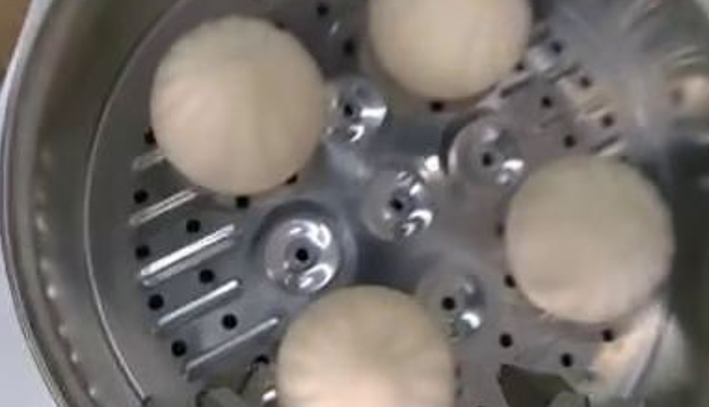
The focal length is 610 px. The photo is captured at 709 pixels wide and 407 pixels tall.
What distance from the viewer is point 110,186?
26.9cm

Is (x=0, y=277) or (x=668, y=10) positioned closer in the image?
(x=668, y=10)

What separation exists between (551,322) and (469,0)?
150 mm

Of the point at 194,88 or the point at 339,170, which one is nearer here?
the point at 194,88

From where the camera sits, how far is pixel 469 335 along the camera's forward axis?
28.0 centimetres

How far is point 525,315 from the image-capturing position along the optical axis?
0.284 metres

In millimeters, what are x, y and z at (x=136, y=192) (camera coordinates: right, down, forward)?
(-99, -5, 276)

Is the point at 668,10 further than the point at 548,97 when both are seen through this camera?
No

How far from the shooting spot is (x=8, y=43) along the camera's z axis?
3.933 ft

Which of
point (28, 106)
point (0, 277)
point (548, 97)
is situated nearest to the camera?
point (28, 106)

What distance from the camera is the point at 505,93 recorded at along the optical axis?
30.6cm

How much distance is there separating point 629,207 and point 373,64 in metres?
0.135

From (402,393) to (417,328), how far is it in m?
0.027

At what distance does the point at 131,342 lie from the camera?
260 mm

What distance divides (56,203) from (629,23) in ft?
0.866

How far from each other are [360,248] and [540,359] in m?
0.099

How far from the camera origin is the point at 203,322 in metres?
0.268

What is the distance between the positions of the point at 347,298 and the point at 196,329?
0.072m

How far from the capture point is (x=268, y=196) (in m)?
0.281

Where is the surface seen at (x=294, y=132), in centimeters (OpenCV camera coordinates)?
(-2.5, -2.9, 25.7)

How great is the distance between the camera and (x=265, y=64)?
0.817 feet

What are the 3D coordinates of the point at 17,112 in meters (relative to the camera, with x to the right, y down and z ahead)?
(-0.116, -0.031, 0.210)

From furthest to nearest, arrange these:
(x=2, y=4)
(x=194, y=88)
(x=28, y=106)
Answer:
1. (x=2, y=4)
2. (x=194, y=88)
3. (x=28, y=106)
